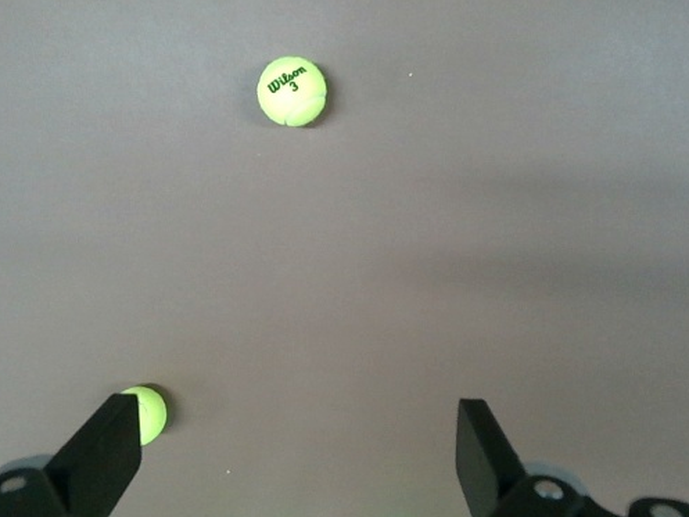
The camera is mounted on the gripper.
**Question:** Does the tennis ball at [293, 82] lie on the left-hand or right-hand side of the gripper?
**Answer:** left

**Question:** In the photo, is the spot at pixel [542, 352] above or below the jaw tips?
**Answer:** above

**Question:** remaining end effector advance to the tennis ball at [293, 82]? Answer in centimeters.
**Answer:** 36.7

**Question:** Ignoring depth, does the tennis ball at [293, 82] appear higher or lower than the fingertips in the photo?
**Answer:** higher

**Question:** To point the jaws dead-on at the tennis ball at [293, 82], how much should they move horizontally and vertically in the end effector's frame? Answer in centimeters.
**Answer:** left: 2.8, then up: 16.9

